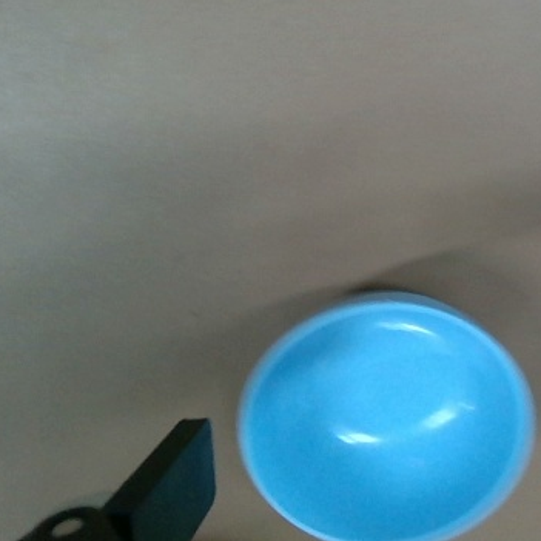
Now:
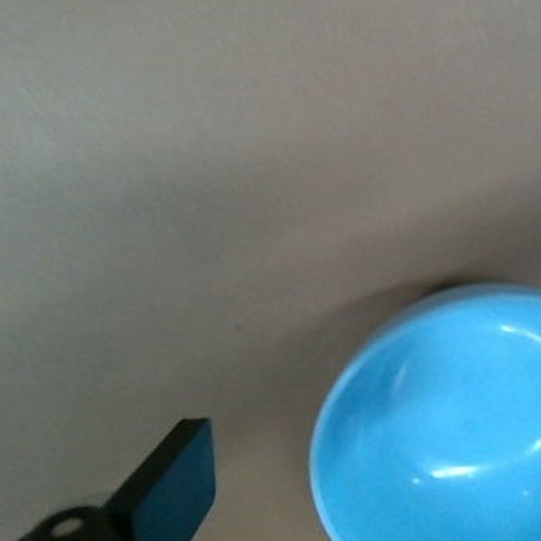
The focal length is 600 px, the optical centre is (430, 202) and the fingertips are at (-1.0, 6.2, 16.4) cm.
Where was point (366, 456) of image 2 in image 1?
[290, 422]
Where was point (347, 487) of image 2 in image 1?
[272, 447]
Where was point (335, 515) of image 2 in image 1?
[261, 468]
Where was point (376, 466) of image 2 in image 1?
[298, 431]
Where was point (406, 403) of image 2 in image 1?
[326, 381]
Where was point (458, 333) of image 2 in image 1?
[372, 327]
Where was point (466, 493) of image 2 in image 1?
[373, 459]
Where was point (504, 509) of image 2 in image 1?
[405, 474]
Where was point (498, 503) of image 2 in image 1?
[400, 468]
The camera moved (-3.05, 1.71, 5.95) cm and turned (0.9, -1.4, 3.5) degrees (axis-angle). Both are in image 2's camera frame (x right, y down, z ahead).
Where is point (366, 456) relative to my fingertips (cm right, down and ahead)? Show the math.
In image 1: (290, 422)
Lens distortion: small
With the camera's turn undone = (290, 422) rotated by (-0.9, 1.4, -3.5) degrees = (319, 439)
Shift in x = 319 - 366 = -47 px
Pixels from centre = 319 - 430 = -111 px
Depth = (focal length * move right - pixels from centre * move ahead) / shift = (600 * (-3.05) - (-111) * 5.95) / (-47) = (-1830 - (-660.45)) / (-47) = -1169.55 / (-47) = 24.9 cm
Right of the camera = (x - centre x) * depth / focal length = (366 - 430) * 24.9 / 600 = -2.7 cm
Down from the camera = (y - centre y) * depth / focal length = (456 - 202) * 24.9 / 600 = 10.5 cm
Offset = (right, down, depth) - fingertips = (-2.7, 10.5, 24.9) - (-1.0, 6.2, 16.4) = (-1.7, 4.3, 8.5) cm
Between the fingers? no
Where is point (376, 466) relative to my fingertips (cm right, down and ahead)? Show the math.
In image 1: (298, 431)
Lens distortion: small
With the camera's turn undone = (298, 431) rotated by (-0.9, 1.4, -3.5) degrees = (327, 448)
Shift in x = 327 - 376 = -49 px
Pixels from centre = 327 - 430 = -103 px
Depth = (focal length * move right - pixels from centre * move ahead) / shift = (600 * (-3.05) - (-103) * 5.95) / (-49) = (-1830 - (-612.85)) / (-49) = -1217.15 / (-49) = 24.8 cm
Right of the camera = (x - centre x) * depth / focal length = (376 - 430) * 24.8 / 600 = -2.2 cm
Down from the camera = (y - centre y) * depth / focal length = (466 - 202) * 24.8 / 600 = 10.9 cm
Offset = (right, down, depth) - fingertips = (-2.2, 10.9, 24.8) - (-1.0, 6.2, 16.4) = (-1.2, 4.7, 8.4) cm
Between the fingers? no
